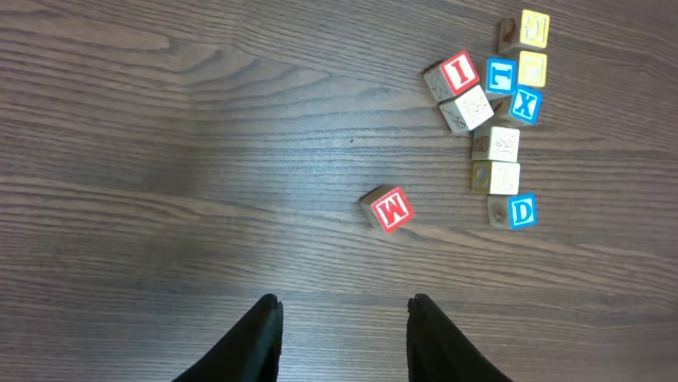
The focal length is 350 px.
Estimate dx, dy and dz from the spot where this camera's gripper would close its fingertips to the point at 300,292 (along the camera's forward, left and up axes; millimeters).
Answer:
(211, 34, -55)

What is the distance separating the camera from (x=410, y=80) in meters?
0.317

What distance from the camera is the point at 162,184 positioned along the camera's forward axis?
10.75 inches

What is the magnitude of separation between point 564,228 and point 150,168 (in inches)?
16.13

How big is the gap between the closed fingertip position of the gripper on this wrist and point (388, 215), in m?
0.198

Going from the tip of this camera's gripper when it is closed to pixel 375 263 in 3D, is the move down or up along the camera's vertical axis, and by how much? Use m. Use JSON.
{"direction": "down", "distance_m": 0.033}

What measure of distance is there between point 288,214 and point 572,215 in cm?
30.7

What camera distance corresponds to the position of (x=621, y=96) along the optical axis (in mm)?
377

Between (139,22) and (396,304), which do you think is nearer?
(139,22)

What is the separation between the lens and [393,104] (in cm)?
31.5

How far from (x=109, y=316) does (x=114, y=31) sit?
0.221m

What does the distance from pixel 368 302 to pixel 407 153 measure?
14.4cm

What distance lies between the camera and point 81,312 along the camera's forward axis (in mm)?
265

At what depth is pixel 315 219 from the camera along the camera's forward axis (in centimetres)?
30.4

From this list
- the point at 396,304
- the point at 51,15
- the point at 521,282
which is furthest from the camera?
the point at 521,282

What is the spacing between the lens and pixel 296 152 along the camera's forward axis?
0.973 ft

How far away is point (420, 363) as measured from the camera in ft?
0.278

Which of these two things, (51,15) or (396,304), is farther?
(396,304)

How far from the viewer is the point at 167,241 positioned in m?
0.277

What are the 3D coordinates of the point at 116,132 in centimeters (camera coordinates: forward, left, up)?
(26.3, 17.3, 4.6)

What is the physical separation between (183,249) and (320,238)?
114 mm

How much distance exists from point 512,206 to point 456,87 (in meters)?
0.121

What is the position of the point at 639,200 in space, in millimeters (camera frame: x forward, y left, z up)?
(394, -347, -9)

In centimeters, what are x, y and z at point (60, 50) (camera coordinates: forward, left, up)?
(25.1, 20.6, 10.4)

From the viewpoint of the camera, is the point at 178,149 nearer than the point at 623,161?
Yes

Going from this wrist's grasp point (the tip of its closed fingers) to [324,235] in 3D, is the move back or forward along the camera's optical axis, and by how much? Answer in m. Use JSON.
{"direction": "forward", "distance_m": 0.212}

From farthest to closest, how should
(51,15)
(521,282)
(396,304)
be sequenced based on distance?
(521,282), (396,304), (51,15)
